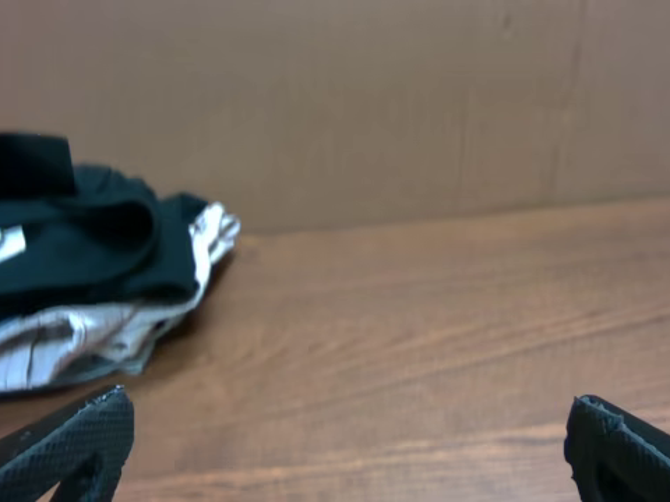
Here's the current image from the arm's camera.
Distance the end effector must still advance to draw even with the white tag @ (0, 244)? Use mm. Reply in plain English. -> Depth-wise, along the approach, the white tag @ (0, 244) lies in front of the fingers by 199 millimeters.
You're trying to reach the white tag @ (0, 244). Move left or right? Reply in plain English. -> Relative to the end effector, the white tag @ (0, 244) falls on the left.
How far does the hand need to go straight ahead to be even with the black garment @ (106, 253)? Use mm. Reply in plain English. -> Moving straight along its axis, the tool tip reaches the level of the black garment @ (106, 253) after 217 millimeters.
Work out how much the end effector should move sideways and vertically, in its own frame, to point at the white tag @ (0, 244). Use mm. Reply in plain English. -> Aligning the claw with the white tag @ (0, 244) in the tool frame takes 236 millimeters to the left and 55 millimeters down.
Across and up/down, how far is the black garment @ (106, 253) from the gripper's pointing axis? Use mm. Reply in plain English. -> In the gripper frame, pointing the fingers straight at the black garment @ (106, 253) calls for a shift of 176 millimeters to the left and 70 millimeters down.
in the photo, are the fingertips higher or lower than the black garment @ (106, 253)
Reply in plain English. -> The fingertips are lower in the photo.
